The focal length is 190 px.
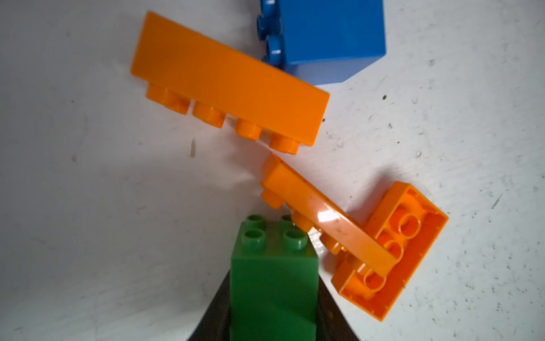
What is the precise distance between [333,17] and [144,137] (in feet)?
0.300

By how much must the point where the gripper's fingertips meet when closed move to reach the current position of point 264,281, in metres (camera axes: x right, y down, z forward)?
(-0.002, -0.011, -0.023)

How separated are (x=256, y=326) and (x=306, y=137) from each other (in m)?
0.068

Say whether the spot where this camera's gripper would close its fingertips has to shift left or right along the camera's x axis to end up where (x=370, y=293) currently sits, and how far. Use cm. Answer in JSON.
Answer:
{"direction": "right", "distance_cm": 5.6}

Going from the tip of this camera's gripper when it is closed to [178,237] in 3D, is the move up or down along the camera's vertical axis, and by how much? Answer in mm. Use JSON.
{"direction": "up", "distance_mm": 17}

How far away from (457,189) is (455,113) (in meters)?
0.043

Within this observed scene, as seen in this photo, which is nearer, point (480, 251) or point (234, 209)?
point (234, 209)

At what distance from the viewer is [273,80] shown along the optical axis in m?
0.066

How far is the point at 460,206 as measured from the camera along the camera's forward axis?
119 millimetres

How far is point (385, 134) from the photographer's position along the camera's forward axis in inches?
4.20

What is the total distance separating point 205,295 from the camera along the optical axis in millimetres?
101

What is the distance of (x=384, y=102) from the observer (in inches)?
4.12

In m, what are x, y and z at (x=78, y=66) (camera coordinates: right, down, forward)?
(-0.084, -0.041, 0.083)

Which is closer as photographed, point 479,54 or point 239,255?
point 239,255

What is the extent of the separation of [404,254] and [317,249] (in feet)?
0.159

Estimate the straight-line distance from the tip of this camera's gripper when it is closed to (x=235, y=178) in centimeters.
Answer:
4.8

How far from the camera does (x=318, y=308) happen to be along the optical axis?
0.070 m

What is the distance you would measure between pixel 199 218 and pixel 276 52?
79 mm

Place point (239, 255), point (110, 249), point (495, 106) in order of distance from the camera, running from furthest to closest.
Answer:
point (495, 106)
point (110, 249)
point (239, 255)

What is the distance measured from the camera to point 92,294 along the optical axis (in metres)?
0.092

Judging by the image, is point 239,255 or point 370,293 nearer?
point 239,255

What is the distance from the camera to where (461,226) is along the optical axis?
12.1cm

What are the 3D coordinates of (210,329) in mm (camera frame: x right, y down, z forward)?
(-19, 48, 60)

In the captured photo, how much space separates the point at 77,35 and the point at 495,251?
0.851 feet

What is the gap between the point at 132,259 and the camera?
94 millimetres

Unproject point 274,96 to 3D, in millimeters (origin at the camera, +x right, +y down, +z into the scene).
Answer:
(1, -23, 67)

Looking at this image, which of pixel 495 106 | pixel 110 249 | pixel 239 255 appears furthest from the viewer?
pixel 495 106
